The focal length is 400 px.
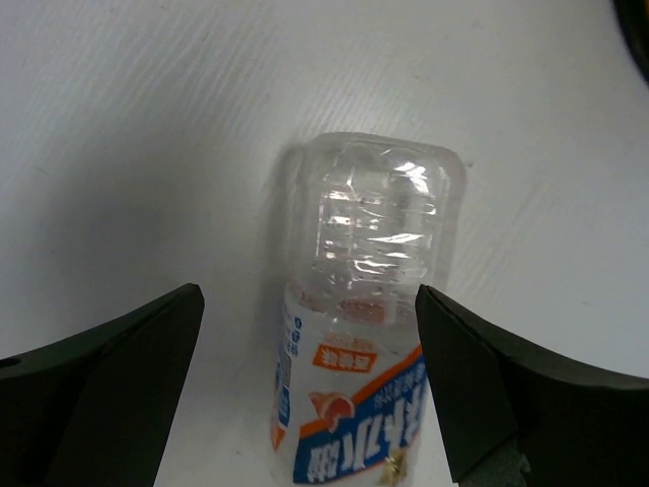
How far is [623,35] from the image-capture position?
21.5 centimetres

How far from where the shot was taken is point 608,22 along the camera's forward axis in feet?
0.695

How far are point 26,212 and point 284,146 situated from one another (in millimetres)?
120

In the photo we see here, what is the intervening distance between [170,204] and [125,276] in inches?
1.61

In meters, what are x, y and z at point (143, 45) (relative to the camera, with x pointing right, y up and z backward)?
(-0.080, 0.090, -0.173)

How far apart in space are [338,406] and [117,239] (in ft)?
0.412

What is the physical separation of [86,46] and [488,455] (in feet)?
0.686

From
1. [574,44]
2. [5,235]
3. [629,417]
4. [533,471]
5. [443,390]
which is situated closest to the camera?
[629,417]

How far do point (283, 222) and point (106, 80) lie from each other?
100mm

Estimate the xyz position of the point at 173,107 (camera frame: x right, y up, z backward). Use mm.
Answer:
(-69, 65, -180)

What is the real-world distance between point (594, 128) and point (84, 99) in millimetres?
262

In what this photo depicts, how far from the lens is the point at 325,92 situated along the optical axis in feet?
0.627

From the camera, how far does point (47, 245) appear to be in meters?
0.180

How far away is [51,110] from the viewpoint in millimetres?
171

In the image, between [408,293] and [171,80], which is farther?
[408,293]

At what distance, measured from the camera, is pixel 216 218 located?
0.630ft

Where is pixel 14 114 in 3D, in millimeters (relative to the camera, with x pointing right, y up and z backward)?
(-133, 58, -169)

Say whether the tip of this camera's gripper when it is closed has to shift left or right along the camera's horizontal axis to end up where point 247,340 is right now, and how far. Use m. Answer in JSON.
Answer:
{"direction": "left", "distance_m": 0.033}

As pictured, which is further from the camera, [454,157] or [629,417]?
[454,157]

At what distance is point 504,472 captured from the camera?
0.078 meters

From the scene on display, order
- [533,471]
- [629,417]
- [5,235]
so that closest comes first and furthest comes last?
[629,417], [533,471], [5,235]

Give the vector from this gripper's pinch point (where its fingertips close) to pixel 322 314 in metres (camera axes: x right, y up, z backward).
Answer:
(0.006, -0.008, -0.003)

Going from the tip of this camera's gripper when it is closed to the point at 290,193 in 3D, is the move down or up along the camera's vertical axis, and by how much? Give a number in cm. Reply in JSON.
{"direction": "up", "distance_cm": 4.4}

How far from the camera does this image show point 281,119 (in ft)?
0.622

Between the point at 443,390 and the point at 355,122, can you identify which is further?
the point at 355,122

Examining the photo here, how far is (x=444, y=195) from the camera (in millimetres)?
209

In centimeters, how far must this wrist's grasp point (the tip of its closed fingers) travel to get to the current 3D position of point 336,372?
3.2
